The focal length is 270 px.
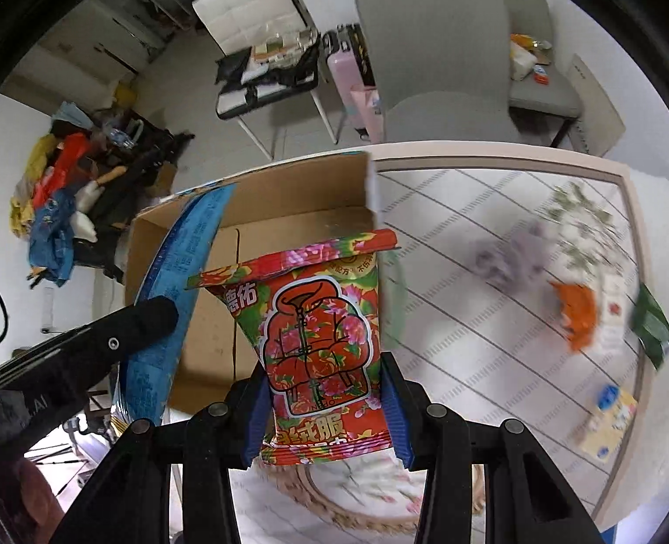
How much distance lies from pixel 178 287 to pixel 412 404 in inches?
4.77

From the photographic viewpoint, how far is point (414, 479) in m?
0.252

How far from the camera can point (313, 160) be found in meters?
0.235

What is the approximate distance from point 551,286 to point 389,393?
28.8 cm

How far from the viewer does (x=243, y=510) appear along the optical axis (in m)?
0.301

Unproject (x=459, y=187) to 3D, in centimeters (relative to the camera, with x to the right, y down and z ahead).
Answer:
(15.5, -10.6, 29.9)

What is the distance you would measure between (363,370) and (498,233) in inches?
10.52

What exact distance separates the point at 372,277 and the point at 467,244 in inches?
9.15

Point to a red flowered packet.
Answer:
(320, 337)

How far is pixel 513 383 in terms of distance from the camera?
24.4 cm

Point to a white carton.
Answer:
[613, 315]

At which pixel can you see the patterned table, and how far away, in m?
[481, 341], 0.265 m

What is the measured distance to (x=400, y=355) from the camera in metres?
0.289

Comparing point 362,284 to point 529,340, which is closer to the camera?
point 362,284

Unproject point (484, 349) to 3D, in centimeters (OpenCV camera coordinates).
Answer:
(17.0, 8.5, 26.2)

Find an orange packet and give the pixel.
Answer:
[578, 310]

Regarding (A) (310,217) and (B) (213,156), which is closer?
(A) (310,217)

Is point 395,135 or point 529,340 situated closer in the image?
point 529,340

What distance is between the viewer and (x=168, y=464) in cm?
5.7

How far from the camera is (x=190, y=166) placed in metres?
1.447

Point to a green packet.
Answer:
(653, 333)

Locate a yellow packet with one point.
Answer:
[609, 421]

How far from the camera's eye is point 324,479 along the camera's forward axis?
282 millimetres
